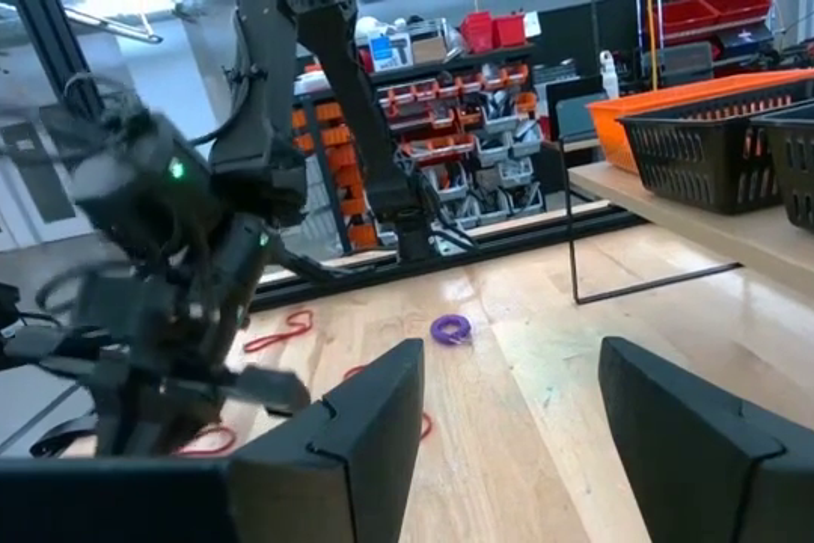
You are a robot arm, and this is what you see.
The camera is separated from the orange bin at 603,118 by 17 in.
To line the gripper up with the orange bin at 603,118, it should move 4 in right and 1 in up.
